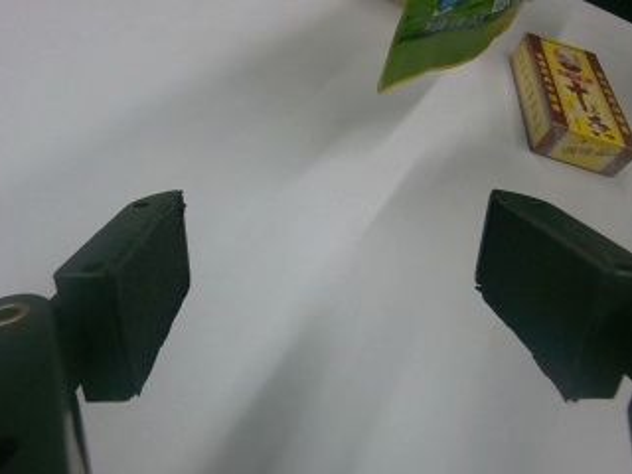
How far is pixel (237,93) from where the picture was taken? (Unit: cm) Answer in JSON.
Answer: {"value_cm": 24.5}
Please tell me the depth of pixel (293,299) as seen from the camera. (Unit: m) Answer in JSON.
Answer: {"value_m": 0.173}
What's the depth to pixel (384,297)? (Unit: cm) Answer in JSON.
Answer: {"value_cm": 18.4}
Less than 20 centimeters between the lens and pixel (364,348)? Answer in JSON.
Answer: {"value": true}
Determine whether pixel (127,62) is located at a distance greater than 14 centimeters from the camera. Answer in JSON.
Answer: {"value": true}
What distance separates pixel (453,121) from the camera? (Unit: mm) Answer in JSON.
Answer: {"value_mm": 280}
